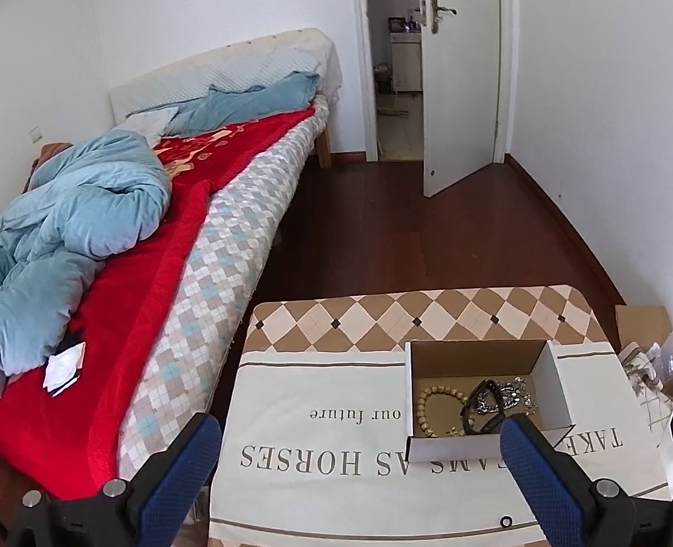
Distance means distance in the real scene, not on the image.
The distance of point (297, 163) from point (259, 198) is about 357 mm.
Point (231, 479) has a depth from the camera of 335 mm.
Looking through the camera, point (259, 198) is about 886 mm away.
Between point (533, 344) and point (268, 335), the one that lies farther from the camera is point (268, 335).
